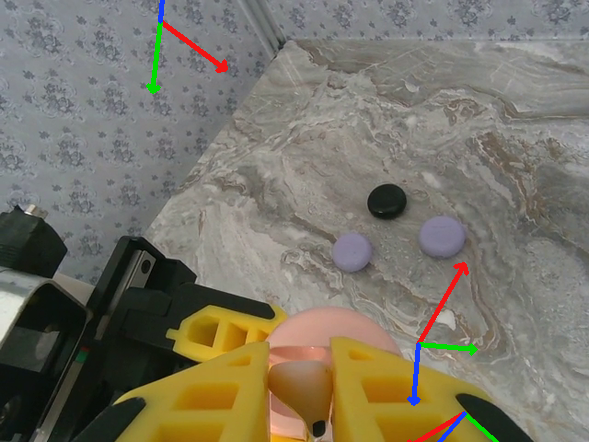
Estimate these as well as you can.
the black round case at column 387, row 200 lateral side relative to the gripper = Right.
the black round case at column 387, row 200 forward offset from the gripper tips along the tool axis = 0.351 m.
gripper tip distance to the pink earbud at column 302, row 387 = 0.010 m.
